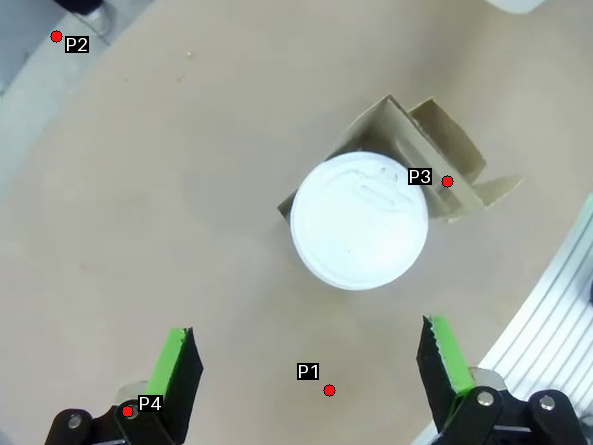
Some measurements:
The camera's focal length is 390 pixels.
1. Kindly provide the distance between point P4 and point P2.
The distance is about 1898 mm.
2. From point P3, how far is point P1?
About 285 mm, straight-line.
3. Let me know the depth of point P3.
It's roughly 229 mm from the lens.
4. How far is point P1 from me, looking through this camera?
About 411 mm.
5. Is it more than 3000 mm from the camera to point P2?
no
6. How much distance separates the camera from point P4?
It's about 91 mm away.
